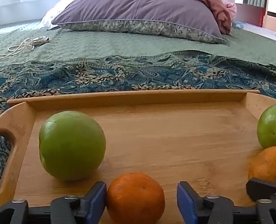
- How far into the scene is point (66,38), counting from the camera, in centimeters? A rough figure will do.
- Roughly 78 cm.
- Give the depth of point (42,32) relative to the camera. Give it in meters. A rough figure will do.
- Roughly 0.91 m.
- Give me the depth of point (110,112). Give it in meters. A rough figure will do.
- Roughly 0.30 m.
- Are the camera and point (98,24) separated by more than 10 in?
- Yes.
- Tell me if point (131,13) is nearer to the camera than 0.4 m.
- No.
